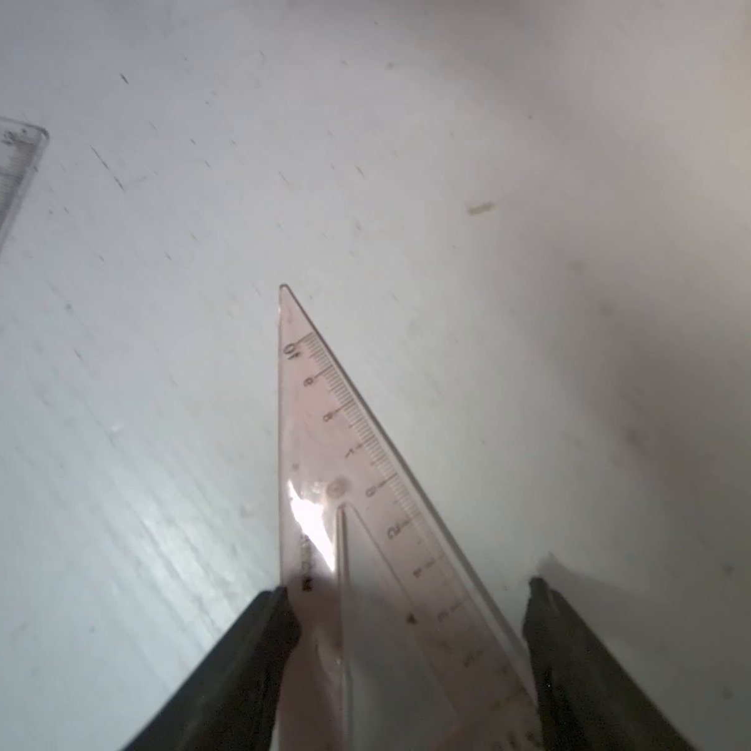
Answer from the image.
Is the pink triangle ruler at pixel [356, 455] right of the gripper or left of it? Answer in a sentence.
With respect to the fingers, the pink triangle ruler at pixel [356, 455] is located on the left.
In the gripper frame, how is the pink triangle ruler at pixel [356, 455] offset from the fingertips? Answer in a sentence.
The fingertips will meet the pink triangle ruler at pixel [356, 455] after a gripper-frame move of 0.012 m left, 0.025 m up and 0.020 m forward.
